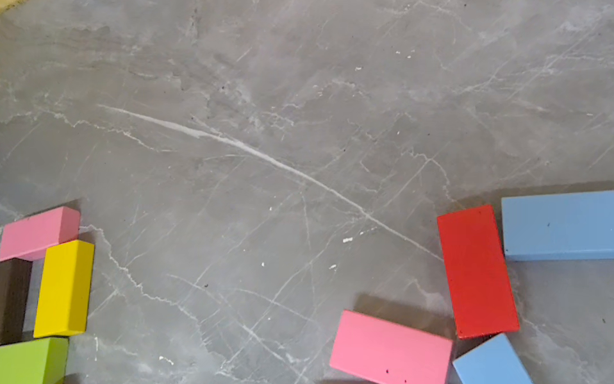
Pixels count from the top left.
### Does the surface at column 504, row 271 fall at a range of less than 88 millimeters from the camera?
No

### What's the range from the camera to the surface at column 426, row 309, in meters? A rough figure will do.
0.23 meters

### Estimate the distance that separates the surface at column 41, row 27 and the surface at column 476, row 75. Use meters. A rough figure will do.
0.45 meters

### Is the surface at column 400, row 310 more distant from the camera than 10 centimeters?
Yes

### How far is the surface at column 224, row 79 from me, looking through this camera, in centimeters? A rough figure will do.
36 centimeters

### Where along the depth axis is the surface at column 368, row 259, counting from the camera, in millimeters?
255 millimeters

